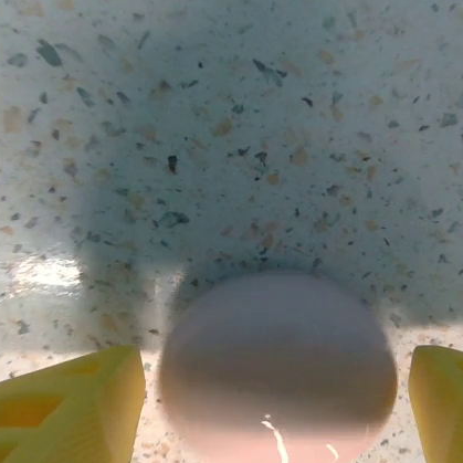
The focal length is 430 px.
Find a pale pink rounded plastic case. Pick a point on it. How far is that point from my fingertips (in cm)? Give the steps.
Where the fingertips would meet: pixel (276, 367), depth ≈ 9.3 cm
Pale pink rounded plastic case: pixel (277, 362), depth ≈ 8.4 cm
Ahead = object depth − fingertip depth = 8.4 − 9.3 = -0.9 cm
Right of the fingertips ≈ 0.0 cm
Down from the fingertips ≈ -0.4 cm
Straight-line distance = √(ahead² + right² + down²) = √((-0.9)² + 0.0² + (-0.4)²) = 1.0 cm
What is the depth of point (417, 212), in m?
0.09
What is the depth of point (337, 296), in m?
0.09
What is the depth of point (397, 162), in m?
0.09
